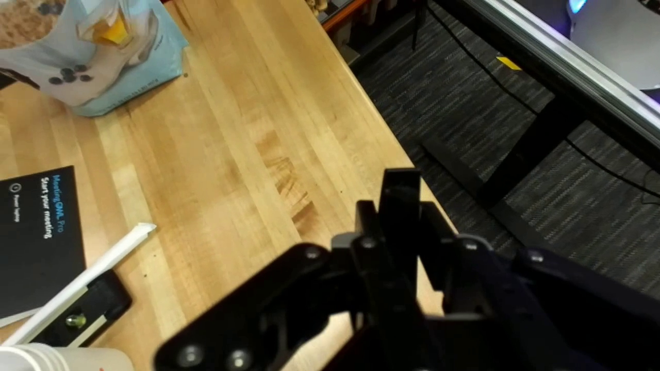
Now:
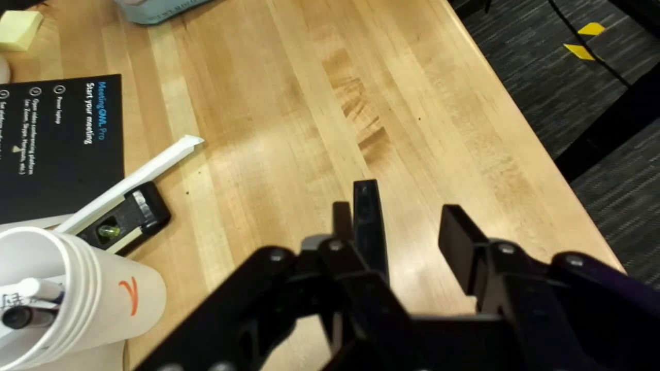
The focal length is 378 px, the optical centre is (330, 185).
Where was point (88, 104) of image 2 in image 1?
[44, 199]
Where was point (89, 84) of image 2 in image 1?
[44, 179]
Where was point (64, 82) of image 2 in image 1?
[19, 180]
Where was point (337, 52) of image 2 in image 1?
[268, 134]
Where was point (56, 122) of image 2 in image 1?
[16, 221]
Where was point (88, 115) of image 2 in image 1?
[46, 210]
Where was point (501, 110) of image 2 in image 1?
hidden
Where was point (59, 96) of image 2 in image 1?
[15, 194]
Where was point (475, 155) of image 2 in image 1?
hidden
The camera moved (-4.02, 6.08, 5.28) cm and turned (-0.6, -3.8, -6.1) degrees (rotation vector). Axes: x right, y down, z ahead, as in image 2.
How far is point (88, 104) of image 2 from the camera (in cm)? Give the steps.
In image 1: (44, 199)
Lens distortion: small
Without the rotation = (44, 199) rotated by (0.6, 3.8, 6.1) degrees = (82, 167)
Parallax in y = 167 − 104 = 63 px
Pixels from centre = 167 − 185 = -18 px
Depth = (focal length × move down − pixels from centre × move ahead) / parallax = (378 × 6.08 − (-18) × 5.28) / 63 = (2298.24 − (-95.04)) / 63 = 2393.28 / 63 = 38.0 cm
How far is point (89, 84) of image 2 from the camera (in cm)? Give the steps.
In image 1: (44, 179)
Lens distortion: small
Without the rotation = (44, 179) rotated by (0.6, 3.8, 6.1) degrees = (84, 148)
Parallax in y = 148 − 84 = 64 px
Pixels from centre = 148 − 185 = -37 px
Depth = (focal length × move down − pixels from centre × move ahead) / parallax = (378 × 6.08 − (-37) × 5.28) / 64 = (2298.24 − (-195.36)) / 64 = 2493.6 / 64 = 39.0 cm
